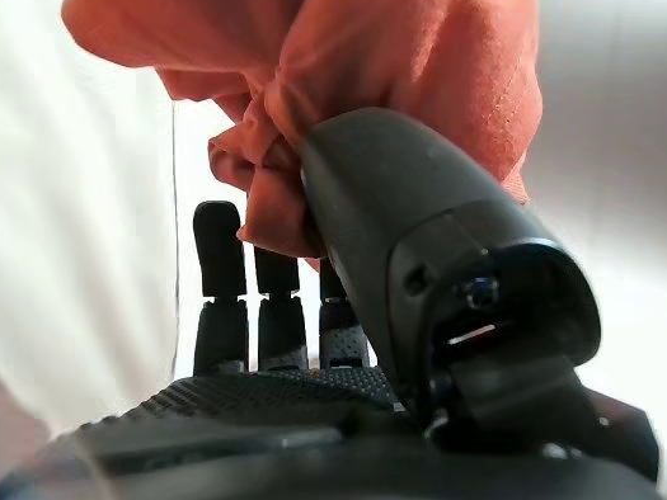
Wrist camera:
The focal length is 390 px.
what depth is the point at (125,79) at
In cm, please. 36.4 cm
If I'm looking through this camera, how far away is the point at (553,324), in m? 0.060 m
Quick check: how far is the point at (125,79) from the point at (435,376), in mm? 421 mm
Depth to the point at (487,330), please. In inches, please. 2.3 in
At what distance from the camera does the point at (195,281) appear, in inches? 22.0 in
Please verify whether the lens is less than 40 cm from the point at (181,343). no
